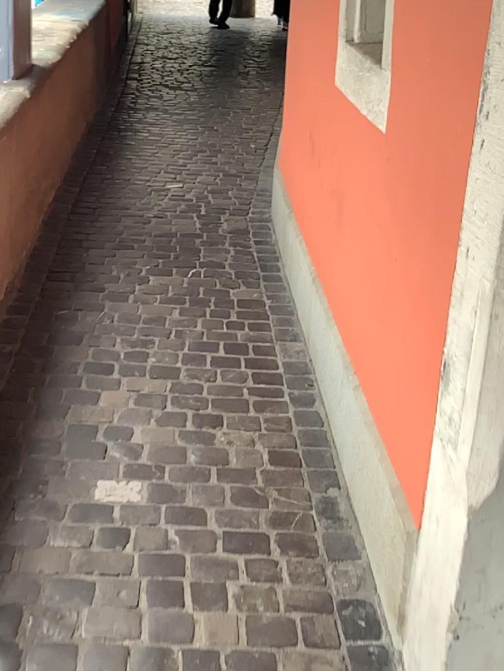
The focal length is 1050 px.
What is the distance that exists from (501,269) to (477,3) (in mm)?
493

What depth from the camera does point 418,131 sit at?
2.09 metres

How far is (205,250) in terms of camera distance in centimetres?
417

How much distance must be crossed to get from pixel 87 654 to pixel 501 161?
3.82 feet

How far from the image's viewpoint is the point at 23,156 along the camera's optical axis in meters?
3.74

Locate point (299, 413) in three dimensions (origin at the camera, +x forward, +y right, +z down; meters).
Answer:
(2.90, 0.13, 0.21)

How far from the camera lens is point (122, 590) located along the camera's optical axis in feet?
7.04

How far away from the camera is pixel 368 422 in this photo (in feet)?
7.67

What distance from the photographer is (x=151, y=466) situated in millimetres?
2597

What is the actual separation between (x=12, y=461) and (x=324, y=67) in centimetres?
171

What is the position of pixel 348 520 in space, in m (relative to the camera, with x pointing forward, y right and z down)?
(2.33, 0.21, 0.40)

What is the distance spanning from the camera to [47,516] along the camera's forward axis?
7.79 ft

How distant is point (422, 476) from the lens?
6.91ft

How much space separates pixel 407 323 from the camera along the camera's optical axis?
2.18 meters

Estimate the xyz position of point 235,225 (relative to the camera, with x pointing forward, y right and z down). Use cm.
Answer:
(450, -7, -47)
